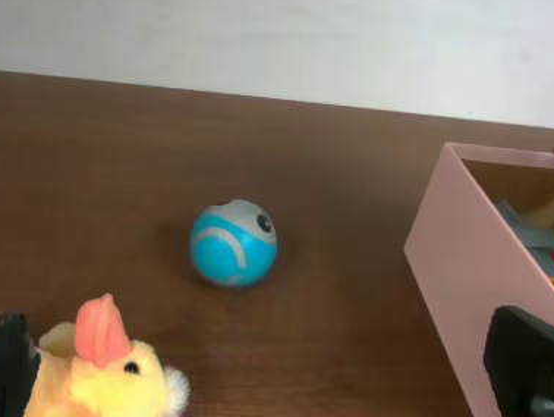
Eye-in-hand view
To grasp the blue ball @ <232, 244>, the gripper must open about 55 mm.
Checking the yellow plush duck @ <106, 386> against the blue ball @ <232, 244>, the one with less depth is the yellow plush duck.
